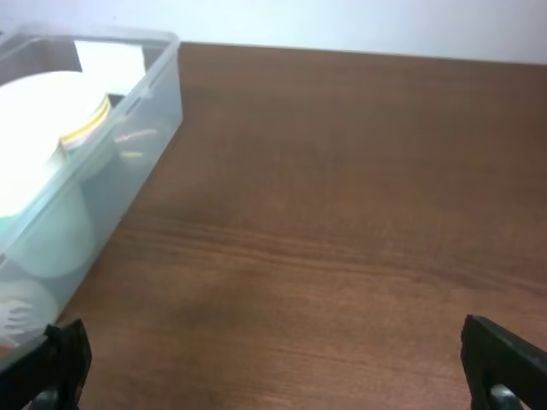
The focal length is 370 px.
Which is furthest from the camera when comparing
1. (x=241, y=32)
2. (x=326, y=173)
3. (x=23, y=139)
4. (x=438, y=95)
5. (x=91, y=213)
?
(x=241, y=32)

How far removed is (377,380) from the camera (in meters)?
0.24

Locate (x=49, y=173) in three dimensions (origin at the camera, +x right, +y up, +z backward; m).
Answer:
(-0.150, 0.021, -0.243)

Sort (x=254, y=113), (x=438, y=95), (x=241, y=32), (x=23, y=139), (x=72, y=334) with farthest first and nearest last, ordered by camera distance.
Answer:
(x=241, y=32)
(x=438, y=95)
(x=254, y=113)
(x=23, y=139)
(x=72, y=334)

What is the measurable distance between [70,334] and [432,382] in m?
0.23

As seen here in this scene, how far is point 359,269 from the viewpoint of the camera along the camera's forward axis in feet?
0.99

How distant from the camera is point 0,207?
227 millimetres

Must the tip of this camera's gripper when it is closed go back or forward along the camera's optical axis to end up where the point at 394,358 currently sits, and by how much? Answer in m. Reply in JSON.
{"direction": "forward", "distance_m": 0.158}

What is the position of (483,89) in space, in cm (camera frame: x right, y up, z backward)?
(29.1, 16.0, -51.3)

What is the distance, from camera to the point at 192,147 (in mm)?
415

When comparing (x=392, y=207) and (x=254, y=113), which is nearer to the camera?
(x=392, y=207)

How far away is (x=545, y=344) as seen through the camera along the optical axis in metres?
0.26

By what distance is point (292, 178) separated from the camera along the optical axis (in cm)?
38.0

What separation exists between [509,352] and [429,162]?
13.90 inches

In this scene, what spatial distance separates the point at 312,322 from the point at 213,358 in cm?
7.4

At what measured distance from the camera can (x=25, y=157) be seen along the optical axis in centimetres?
24.0

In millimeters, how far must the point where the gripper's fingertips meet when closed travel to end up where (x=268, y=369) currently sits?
169

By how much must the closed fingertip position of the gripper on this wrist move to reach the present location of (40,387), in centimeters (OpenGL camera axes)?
(-4.7, -0.4, 1.9)

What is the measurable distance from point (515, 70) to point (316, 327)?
1.727ft

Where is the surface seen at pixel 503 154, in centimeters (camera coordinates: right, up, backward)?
(25.4, 5.6, -41.1)

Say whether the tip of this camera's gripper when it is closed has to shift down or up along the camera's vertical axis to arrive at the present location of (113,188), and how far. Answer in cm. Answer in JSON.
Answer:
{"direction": "up", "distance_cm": 4.8}

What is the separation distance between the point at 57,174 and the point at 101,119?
11.7cm

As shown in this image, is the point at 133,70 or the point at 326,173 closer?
the point at 326,173

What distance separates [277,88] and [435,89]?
218mm

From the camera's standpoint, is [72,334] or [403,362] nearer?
[72,334]

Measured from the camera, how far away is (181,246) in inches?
12.48

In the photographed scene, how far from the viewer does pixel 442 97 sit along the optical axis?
49.5 centimetres
